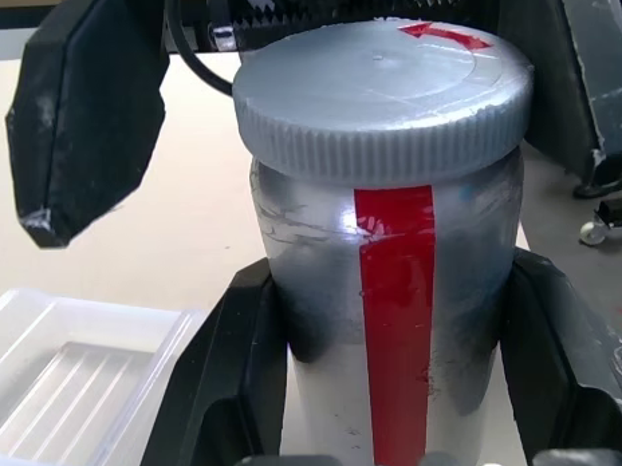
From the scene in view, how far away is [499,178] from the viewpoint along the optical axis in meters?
0.085

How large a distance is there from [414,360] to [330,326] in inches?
0.69

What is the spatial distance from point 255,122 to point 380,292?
1.37 inches

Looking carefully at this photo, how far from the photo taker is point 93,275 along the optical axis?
347mm

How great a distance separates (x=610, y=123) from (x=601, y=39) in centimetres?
1.5

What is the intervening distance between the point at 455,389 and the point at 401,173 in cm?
5.4

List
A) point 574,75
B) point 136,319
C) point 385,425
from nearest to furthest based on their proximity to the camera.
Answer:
point 574,75
point 385,425
point 136,319

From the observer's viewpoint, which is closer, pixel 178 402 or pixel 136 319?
pixel 178 402

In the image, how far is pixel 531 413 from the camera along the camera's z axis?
9.2 centimetres

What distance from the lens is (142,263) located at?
0.356 metres

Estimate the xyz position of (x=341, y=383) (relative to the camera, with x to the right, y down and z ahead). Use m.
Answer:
(0.006, 0.031, 0.107)

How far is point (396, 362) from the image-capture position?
0.099 m

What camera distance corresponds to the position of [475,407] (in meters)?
0.117

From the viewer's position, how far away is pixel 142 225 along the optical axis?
1.285 feet

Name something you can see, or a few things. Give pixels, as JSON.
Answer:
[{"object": "clear plastic box", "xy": [44, 421]}]

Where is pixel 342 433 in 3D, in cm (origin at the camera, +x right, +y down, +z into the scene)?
(0.7, 4.4, 11.6)

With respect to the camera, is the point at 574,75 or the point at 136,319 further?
the point at 136,319

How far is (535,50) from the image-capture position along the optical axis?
0.090 metres
